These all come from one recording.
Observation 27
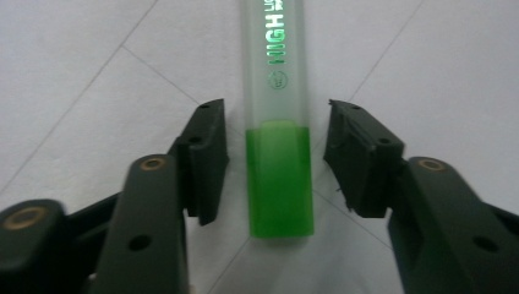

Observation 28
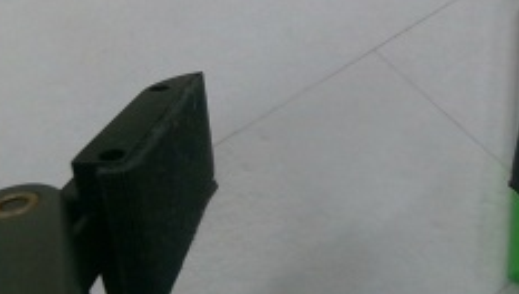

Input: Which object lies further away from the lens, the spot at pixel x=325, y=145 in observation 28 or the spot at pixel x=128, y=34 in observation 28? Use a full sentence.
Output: Between the spot at pixel x=325, y=145 in observation 28 and the spot at pixel x=128, y=34 in observation 28, the greater distance from the camera belongs to the spot at pixel x=128, y=34 in observation 28.
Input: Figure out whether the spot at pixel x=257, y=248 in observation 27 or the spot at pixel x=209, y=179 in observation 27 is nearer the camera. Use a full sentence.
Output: Of the spot at pixel x=209, y=179 in observation 27 and the spot at pixel x=257, y=248 in observation 27, the camera is closer to the spot at pixel x=209, y=179 in observation 27.
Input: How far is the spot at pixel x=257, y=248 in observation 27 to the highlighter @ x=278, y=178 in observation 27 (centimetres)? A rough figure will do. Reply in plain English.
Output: Straight-line distance, the spot at pixel x=257, y=248 in observation 27 to the highlighter @ x=278, y=178 in observation 27: 3 cm.
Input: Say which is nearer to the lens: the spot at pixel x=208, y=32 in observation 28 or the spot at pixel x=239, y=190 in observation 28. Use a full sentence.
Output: Between the spot at pixel x=208, y=32 in observation 28 and the spot at pixel x=239, y=190 in observation 28, the one closer to the camera is the spot at pixel x=239, y=190 in observation 28.
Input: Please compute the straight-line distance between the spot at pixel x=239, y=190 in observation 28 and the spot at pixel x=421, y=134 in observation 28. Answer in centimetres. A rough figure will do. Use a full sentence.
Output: A string stretched from the spot at pixel x=239, y=190 in observation 28 to the spot at pixel x=421, y=134 in observation 28 would measure 6 cm.
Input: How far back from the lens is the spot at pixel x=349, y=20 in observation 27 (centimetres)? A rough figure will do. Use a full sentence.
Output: From where the picture was taken, the spot at pixel x=349, y=20 in observation 27 is about 11 cm away.
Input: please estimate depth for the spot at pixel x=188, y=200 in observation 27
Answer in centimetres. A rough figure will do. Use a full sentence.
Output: The spot at pixel x=188, y=200 in observation 27 lies at roughly 8 cm from the camera.
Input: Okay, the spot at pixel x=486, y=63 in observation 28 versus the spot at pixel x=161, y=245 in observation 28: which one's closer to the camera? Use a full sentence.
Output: Comparing the spot at pixel x=486, y=63 in observation 28 with the spot at pixel x=161, y=245 in observation 28, the nearer to the camera is the spot at pixel x=161, y=245 in observation 28.
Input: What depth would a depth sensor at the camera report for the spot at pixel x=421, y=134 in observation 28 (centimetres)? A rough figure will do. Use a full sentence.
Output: The camera depth at the spot at pixel x=421, y=134 in observation 28 is 16 cm.
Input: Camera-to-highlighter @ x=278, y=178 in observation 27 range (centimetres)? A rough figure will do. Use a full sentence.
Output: The highlighter @ x=278, y=178 in observation 27 lies at roughly 10 cm from the camera.
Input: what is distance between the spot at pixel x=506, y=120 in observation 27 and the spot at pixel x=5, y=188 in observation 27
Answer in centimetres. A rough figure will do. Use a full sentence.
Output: The Euclidean distance from the spot at pixel x=506, y=120 in observation 27 to the spot at pixel x=5, y=188 in observation 27 measures 21 cm.
